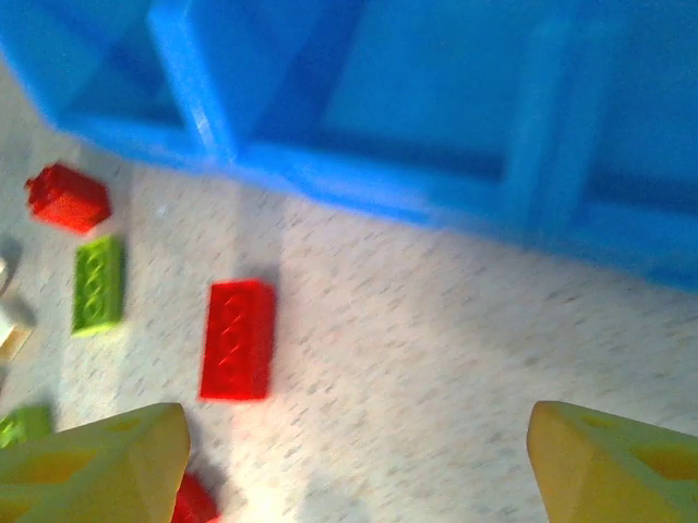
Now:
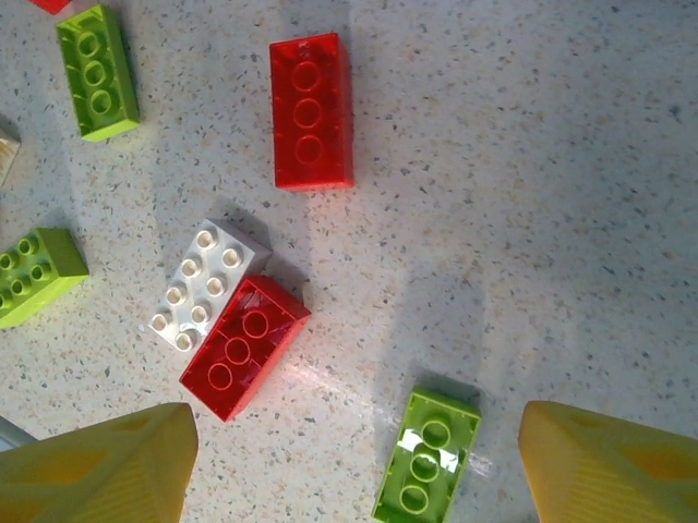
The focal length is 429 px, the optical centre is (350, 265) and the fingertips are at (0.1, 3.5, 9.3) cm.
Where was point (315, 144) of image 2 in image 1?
[233, 364]
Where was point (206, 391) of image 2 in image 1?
out of view
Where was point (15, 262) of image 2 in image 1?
out of view
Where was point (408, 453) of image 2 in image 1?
out of view
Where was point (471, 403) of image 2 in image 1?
out of view
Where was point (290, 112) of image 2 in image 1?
[218, 337]
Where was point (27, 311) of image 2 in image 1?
out of view
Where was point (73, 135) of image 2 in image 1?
[72, 327]
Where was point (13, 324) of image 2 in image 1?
out of view
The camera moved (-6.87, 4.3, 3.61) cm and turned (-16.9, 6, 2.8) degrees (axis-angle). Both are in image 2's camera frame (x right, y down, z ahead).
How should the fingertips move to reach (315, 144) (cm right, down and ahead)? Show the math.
Same point in image 1: (233, 364)
Lens distortion: small
Without the rotation = (233, 364) rotated by (16.9, -6, -2.8) degrees = (189, 244)
Shift in x = 189 − 315 = -126 px
Pixels from centre = 189 − 350 = -161 px
Depth = (focal length × move right − pixels from centre × move ahead) / shift = (429 × (-6.87) − (-161) × 3.61) / (-126) = (-2947.23 − (-581.21)) / (-126) = -2366.02 / (-126) = 18.8 cm
Right of the camera = (x − centre x) × depth / focal length = (315 − 350) × 18.8 / 429 = -1.5 cm
Down from the camera = (y − centre y) × depth / focal length = (144 − 265) × 18.8 / 429 = -5.3 cm
From the fingertips = (right, down, depth) − fingertips = (-1.5, -5.3, 18.8) − (0.1, 3.5, 9.3) = (-1.6, -8.8, 9.5) cm
Between the fingers? no
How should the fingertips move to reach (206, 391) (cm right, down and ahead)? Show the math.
Same point in image 1: out of view, so can't triangulate
Depth by eye ≈ 20.3 cm
Right of the camera = (x − centre x) × depth / focal length = (206 − 350) × 20.3 / 429 = -6.8 cm
Down from the camera = (y − centre y) × depth / focal length = (391 − 265) × 20.3 / 429 = 6.0 cm
From the fingertips = (right, down, depth) − fingertips = (-6.8, 6.0, 20.3) − (0.1, 3.5, 9.3) = (-6.9, 2.5, 11.0) cm
Between the fingers? no
